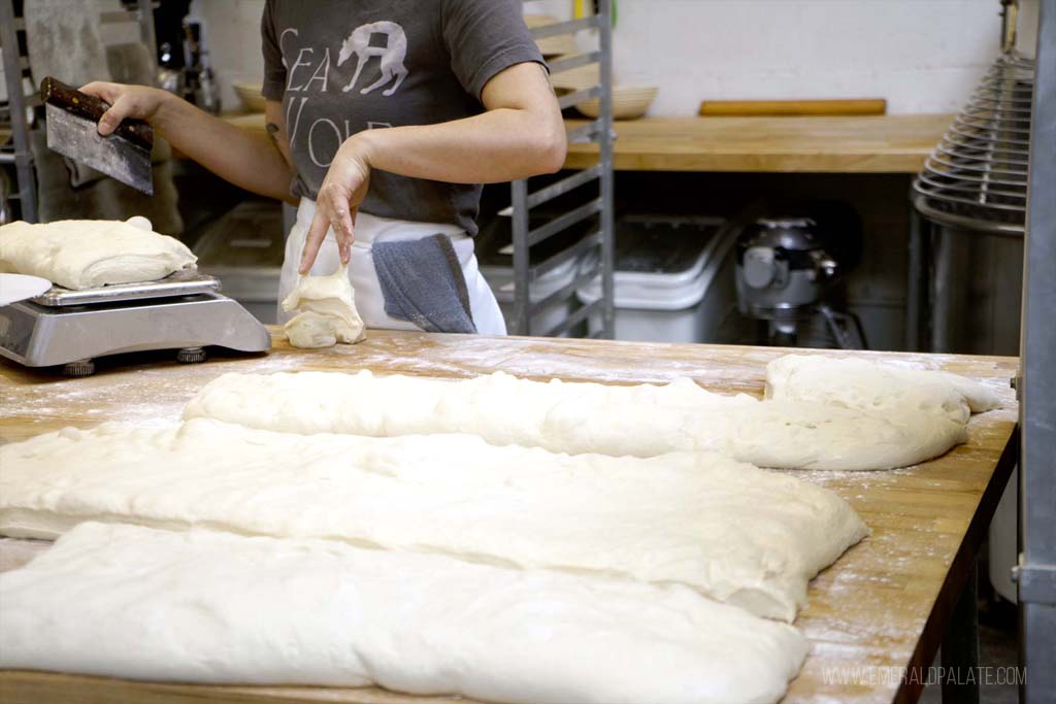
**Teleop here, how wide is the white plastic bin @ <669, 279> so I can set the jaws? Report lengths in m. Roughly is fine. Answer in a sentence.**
Edge to edge, the white plastic bin @ <669, 279> spans 0.3 meters.

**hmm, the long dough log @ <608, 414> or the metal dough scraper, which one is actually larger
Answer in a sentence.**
The larger object between the long dough log @ <608, 414> and the metal dough scraper turns out to be the long dough log.

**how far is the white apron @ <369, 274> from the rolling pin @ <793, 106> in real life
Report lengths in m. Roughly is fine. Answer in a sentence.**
The 3D distance between the rolling pin @ <793, 106> and the white apron @ <369, 274> comes to 1.7 meters.

